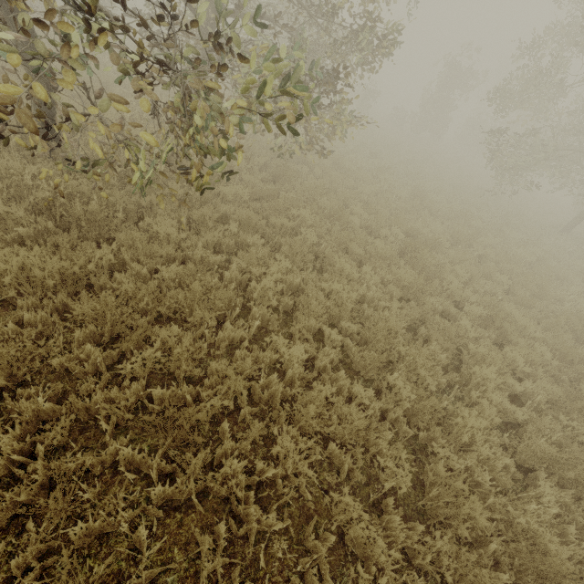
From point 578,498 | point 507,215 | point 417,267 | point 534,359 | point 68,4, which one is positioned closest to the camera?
point 68,4

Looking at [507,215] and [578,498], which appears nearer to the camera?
[578,498]

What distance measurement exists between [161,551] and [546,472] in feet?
16.2

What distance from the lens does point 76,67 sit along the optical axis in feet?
9.16

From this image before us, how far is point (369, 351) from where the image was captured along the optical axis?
15.9ft

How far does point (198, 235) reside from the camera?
5.86 meters

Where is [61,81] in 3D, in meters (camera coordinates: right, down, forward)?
(-2.28, -2.08, 2.89)

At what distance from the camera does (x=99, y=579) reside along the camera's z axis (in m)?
2.38

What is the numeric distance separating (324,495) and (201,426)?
1.62 metres

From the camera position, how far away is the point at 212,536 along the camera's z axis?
2.78 meters

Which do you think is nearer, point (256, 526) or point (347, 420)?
point (256, 526)

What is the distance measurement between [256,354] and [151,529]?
84.1 inches

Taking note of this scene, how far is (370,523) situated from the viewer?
10.2 ft

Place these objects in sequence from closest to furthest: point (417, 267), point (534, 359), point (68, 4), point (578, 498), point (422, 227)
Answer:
point (68, 4), point (578, 498), point (534, 359), point (417, 267), point (422, 227)

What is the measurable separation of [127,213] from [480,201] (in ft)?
53.1

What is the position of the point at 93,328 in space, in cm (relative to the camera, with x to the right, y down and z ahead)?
(-249, 45, 366)

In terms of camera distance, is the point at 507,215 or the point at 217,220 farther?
the point at 507,215

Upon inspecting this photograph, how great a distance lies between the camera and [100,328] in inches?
145

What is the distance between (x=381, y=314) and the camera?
5105 mm

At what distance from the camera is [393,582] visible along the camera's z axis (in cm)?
269

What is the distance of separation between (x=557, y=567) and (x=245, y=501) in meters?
3.07
